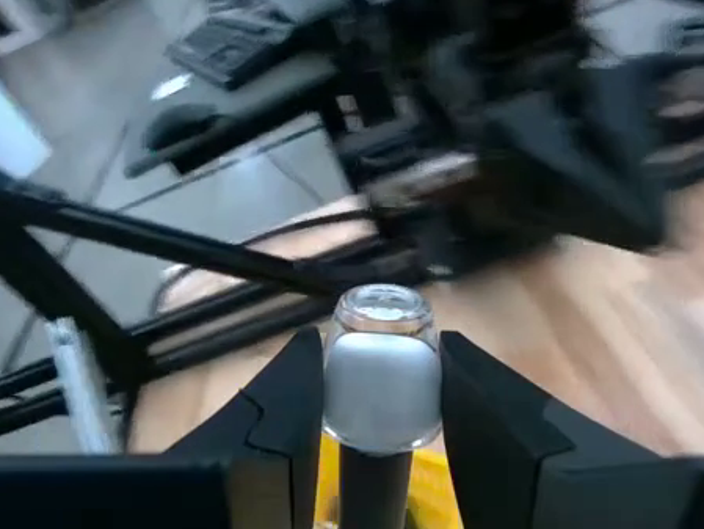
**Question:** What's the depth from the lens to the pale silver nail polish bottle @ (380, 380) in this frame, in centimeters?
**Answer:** Roughly 9.3 centimeters from the viewpoint.

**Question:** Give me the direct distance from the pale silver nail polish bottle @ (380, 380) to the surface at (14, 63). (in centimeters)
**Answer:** My estimate is 634.4 centimeters.

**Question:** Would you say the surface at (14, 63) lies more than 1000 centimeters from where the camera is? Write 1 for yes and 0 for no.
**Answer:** 0

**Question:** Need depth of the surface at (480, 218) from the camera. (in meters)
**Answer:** I'd estimate 0.443 meters.

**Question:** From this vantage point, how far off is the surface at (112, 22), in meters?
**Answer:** I'd estimate 5.441 meters.

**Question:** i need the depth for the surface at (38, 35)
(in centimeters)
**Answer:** About 510.0 centimeters from the camera.

